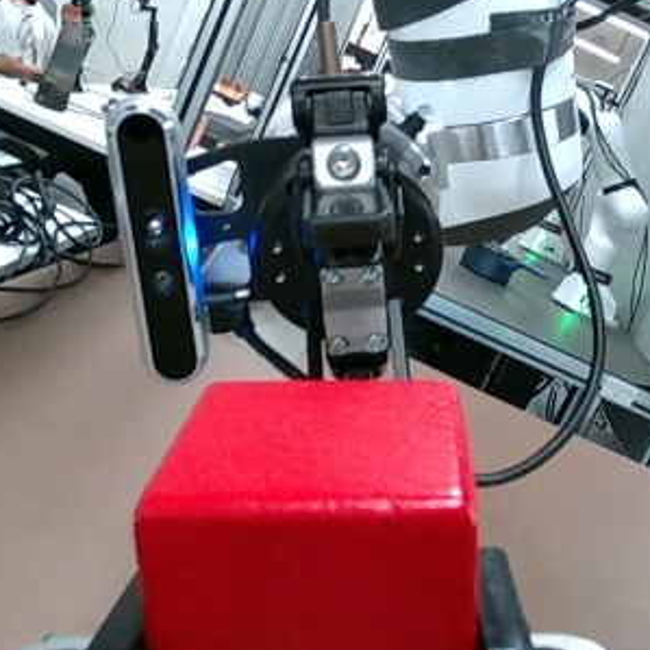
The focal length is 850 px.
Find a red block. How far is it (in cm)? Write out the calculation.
Pixel: (309, 505)
Edge pixels: (142, 582), (475, 582)
Size in pixels = 475 − 142 = 333 px
Real size ≈ 4.8 cm
Depth = focal length × real size ÷ size in pixels = 850 × 4.8 ÷ 333 = 12.3 cm
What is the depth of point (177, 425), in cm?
85.4
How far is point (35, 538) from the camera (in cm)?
60.1
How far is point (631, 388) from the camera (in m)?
2.078
